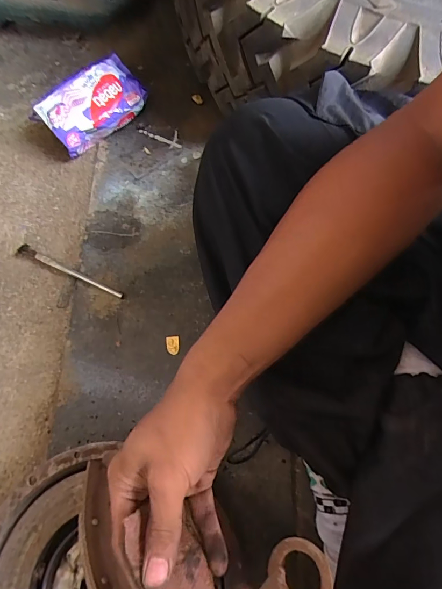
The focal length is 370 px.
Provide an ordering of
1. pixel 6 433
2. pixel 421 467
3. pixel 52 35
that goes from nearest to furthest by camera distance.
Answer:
1. pixel 421 467
2. pixel 6 433
3. pixel 52 35

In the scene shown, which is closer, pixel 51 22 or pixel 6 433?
pixel 6 433

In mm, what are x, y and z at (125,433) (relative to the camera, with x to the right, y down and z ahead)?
(-115, 169, 454)

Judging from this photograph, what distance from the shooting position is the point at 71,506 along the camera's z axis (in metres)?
0.379

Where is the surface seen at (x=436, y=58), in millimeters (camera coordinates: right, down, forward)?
(211, -231, 367)

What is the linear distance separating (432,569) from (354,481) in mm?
76

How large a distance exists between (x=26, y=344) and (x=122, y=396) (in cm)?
14.9

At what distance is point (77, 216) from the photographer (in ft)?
1.811

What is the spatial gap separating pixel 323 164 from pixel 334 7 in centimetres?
22.0

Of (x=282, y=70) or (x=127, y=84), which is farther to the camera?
(x=127, y=84)

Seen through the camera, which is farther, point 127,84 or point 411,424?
point 127,84

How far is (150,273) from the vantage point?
0.520 m

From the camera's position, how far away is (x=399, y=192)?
0.251m

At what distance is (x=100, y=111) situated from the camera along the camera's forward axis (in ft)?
1.816

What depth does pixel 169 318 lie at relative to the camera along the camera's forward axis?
495mm

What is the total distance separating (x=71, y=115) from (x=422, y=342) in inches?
21.22

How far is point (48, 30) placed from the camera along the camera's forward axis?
639 millimetres

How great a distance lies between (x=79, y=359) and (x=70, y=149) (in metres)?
0.309

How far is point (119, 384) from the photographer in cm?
47.2

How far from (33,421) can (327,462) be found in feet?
1.143

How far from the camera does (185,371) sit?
0.896ft

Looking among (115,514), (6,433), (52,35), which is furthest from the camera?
(52,35)

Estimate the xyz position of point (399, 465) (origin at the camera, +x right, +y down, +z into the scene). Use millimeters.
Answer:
(144, 138, 303)
